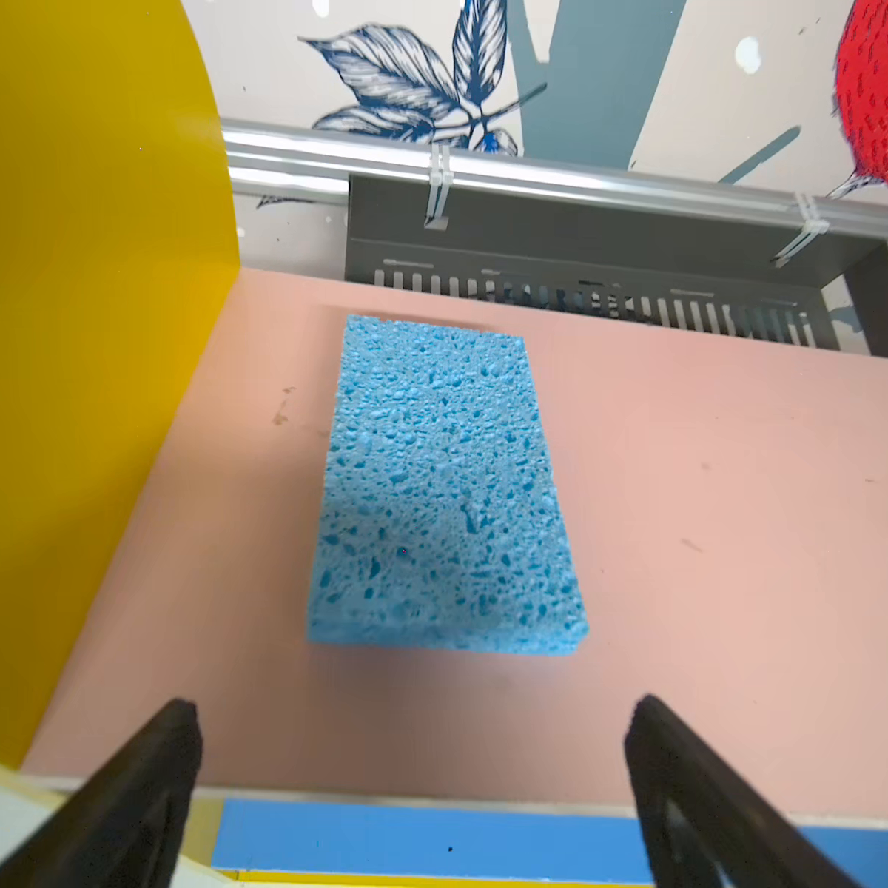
Prompt: Does the pink top board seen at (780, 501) lie closer than 40 centimetres to the tips of the claw?
Response: Yes.

Prompt: Does the light blue sponge lie closer than 3 centimetres to the tips of the claw?
Response: No.

